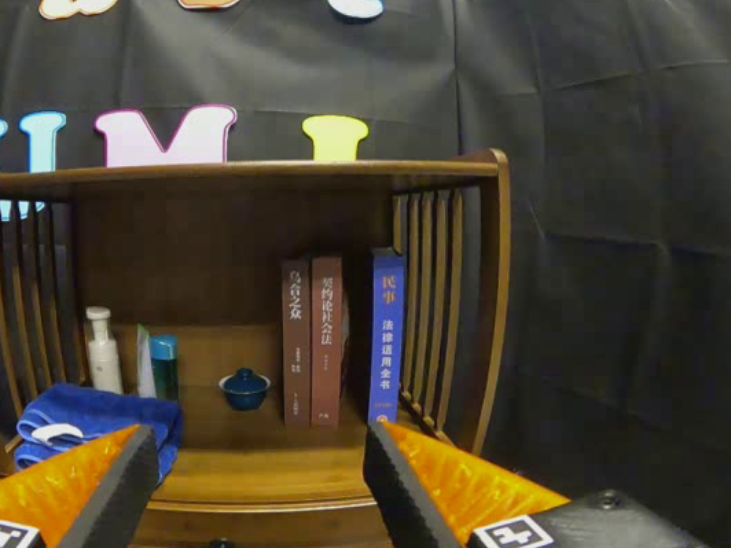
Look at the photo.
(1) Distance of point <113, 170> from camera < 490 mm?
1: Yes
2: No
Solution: 1
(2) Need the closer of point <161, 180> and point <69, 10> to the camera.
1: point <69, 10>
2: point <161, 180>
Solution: 2
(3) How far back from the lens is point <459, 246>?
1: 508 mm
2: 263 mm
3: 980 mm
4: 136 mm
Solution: 1
